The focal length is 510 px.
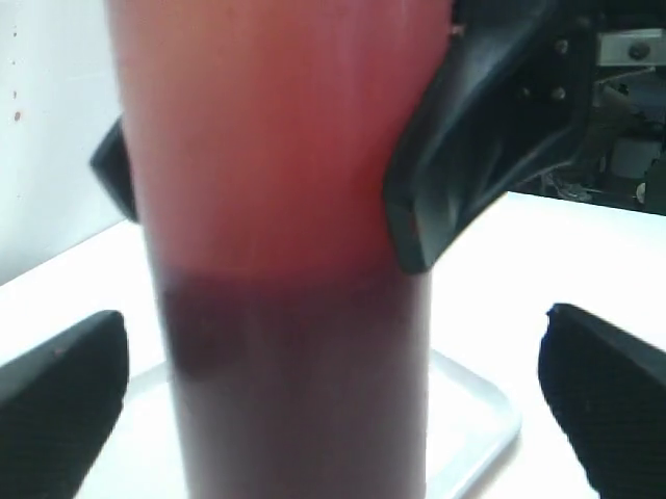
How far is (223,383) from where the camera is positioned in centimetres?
9.8

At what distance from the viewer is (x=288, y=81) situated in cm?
7.6

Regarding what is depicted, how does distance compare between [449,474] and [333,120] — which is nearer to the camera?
[333,120]

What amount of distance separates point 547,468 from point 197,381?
10.16 inches

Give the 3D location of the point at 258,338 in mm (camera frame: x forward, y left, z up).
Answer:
(92, 13, -20)

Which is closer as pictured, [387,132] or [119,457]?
[387,132]

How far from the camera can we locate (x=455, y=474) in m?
0.279

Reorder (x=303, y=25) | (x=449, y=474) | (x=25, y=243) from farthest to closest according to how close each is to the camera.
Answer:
(x=25, y=243)
(x=449, y=474)
(x=303, y=25)

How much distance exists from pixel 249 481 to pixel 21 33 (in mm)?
425

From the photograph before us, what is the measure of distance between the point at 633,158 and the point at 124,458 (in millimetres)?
2881

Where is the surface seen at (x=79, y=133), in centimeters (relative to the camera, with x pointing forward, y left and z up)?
(47.7, 23.2, 8.6)

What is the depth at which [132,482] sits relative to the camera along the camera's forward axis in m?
0.271

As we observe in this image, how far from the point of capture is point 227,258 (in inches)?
3.43

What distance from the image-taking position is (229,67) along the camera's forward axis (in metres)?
0.075

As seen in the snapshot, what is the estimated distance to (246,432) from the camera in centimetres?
10.1

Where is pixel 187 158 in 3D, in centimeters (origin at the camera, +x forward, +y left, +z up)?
(8.3, 2.3, 1.1)

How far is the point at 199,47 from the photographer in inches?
2.95

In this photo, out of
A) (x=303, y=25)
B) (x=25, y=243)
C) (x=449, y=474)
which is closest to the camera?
(x=303, y=25)

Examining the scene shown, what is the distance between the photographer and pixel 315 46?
0.075 m

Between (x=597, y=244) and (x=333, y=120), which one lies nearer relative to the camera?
(x=333, y=120)

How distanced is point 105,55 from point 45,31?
6.3 centimetres

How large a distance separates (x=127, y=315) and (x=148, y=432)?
12.5 centimetres

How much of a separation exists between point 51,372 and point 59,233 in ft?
1.488
